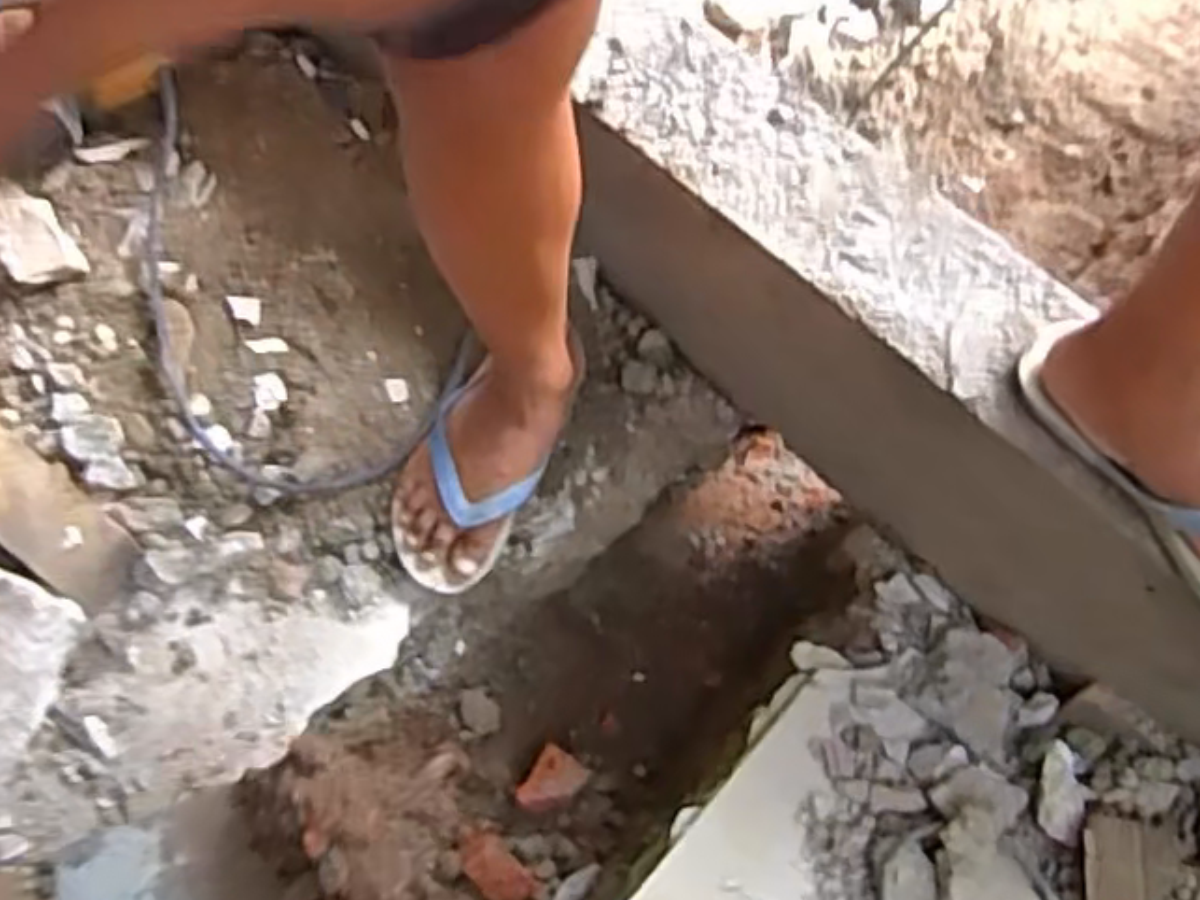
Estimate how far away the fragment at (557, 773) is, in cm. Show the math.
Edges: (567, 751), (528, 811)
Real span ≈ 6.7 cm
Span in the image = √((567 − 528)² + (811 − 751)²) = 72 px
Focal length ≈ 1140 px
Depth = focal length × real span ÷ span in the image = 1140 × 6.7 ÷ 72 = 106.1 cm
